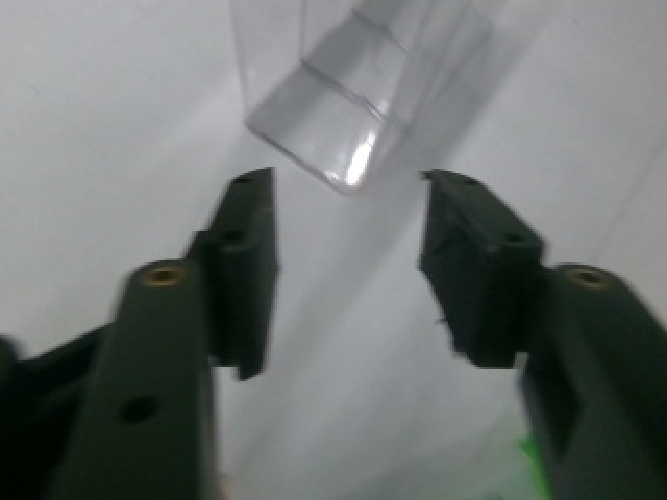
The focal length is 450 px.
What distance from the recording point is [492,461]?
150 millimetres

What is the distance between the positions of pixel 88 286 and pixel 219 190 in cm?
5.9

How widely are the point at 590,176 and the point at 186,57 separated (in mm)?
185

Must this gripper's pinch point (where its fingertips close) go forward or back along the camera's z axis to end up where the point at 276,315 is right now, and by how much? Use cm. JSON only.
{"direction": "forward", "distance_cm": 5.3}

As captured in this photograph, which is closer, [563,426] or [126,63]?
[563,426]

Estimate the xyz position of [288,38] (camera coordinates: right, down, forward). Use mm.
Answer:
(-21, -98, 209)

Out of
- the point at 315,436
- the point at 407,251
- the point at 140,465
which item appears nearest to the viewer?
the point at 140,465

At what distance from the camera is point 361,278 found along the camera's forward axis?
0.169 metres

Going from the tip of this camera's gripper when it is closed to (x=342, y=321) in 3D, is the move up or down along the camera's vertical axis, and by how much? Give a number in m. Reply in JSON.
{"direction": "down", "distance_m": 0.030}

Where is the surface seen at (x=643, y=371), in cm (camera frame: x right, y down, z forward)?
(4.1, 1.6, 6.1)

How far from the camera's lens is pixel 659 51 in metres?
0.229

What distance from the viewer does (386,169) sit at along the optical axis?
0.619 ft

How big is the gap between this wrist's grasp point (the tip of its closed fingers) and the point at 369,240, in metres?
0.069

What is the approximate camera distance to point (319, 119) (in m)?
0.194

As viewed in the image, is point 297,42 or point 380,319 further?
point 297,42

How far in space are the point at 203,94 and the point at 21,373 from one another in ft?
0.517

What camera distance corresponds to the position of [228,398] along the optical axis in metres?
0.148

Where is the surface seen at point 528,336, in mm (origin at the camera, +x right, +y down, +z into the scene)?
(36, 16, 85)

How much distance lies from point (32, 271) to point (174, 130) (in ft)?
0.250

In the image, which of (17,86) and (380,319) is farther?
(17,86)

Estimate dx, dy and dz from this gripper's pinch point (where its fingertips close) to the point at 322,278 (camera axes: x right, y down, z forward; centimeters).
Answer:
(-0.6, 1.5, 6.0)

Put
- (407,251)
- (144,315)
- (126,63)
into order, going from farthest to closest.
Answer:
(126,63), (407,251), (144,315)

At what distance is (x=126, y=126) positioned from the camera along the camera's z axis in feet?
0.604

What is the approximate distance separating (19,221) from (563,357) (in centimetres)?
18.1

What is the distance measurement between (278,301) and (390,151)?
0.080 m

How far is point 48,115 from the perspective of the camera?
18.2cm

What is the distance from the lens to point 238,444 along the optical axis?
0.471 feet
